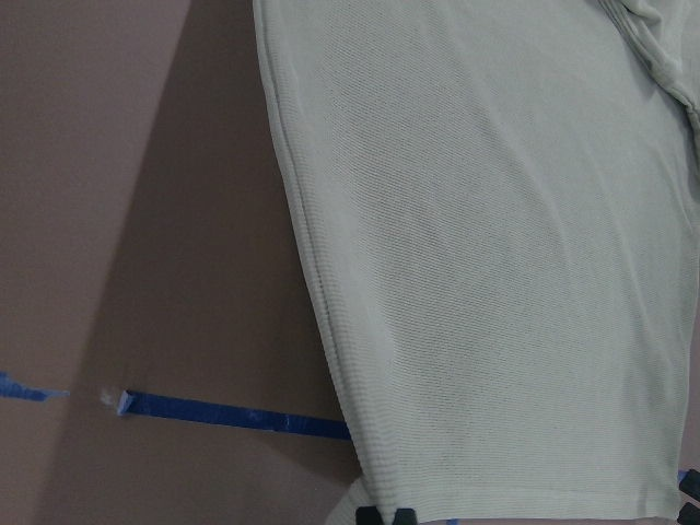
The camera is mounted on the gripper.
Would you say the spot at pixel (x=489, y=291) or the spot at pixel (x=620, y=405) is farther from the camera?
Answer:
the spot at pixel (x=620, y=405)
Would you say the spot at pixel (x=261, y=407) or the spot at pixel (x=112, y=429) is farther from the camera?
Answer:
the spot at pixel (x=261, y=407)
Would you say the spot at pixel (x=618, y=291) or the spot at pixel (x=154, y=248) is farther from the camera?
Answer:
the spot at pixel (x=618, y=291)
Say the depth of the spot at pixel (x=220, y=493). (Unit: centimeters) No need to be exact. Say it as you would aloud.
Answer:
twenty-five centimetres
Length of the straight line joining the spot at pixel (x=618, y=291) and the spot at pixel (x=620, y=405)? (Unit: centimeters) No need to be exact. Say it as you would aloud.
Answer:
ten centimetres
